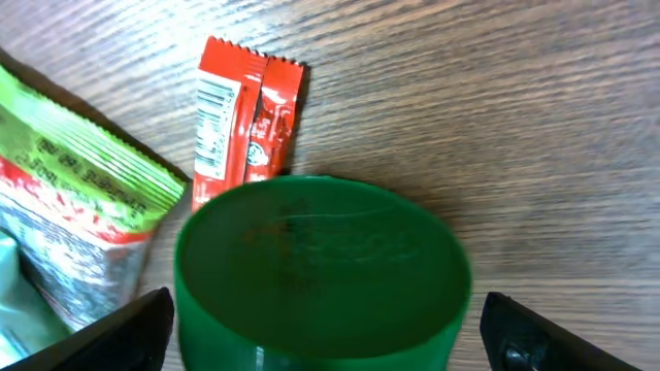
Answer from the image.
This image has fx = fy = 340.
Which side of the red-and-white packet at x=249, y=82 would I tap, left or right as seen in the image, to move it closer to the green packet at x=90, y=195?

Right

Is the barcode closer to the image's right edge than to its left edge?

No

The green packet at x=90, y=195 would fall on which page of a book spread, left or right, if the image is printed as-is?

Left

